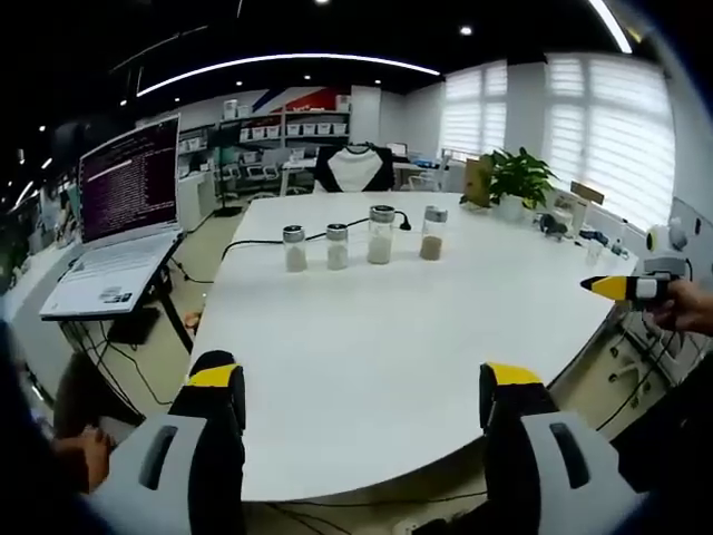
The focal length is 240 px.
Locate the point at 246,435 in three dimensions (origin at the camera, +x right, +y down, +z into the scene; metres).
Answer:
(-0.127, 0.184, 0.180)

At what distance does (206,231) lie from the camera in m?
3.14

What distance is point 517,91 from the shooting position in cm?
175.0

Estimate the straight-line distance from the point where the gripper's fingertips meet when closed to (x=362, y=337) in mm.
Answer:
218

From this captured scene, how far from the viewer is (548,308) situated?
0.37 meters

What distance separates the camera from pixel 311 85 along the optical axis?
12.546 feet

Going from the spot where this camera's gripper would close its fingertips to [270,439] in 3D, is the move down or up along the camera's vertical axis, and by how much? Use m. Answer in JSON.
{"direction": "down", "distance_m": 0.133}

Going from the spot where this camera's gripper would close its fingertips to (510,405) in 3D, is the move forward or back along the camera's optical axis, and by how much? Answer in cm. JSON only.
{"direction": "back", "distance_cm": 6.1}

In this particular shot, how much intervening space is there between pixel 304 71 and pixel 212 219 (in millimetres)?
3478

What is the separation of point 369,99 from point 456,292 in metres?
5.31

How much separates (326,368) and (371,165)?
1.24m

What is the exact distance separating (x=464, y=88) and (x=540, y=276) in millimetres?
3488

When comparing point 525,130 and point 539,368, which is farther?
point 525,130

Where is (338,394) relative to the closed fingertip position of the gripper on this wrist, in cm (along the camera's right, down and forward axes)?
(-2.8, 10.1, 12.2)

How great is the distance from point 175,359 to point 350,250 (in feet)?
4.54

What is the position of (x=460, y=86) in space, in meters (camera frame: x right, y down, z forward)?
(1.458, -2.711, 2.560)

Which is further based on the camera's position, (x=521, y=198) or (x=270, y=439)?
(x=521, y=198)

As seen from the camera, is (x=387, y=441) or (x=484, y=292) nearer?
(x=387, y=441)

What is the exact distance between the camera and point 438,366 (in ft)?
0.93

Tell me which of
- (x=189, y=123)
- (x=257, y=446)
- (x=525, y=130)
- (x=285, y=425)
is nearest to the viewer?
(x=257, y=446)

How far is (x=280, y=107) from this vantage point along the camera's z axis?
153.50 inches

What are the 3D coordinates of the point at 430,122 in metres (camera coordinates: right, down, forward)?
(1.161, -2.514, 3.448)

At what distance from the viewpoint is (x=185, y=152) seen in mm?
3190

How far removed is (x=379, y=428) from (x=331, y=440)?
0.172ft

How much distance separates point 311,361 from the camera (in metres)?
0.29

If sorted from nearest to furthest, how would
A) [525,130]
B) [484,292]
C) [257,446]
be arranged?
[257,446] → [484,292] → [525,130]

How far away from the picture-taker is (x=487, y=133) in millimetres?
2421
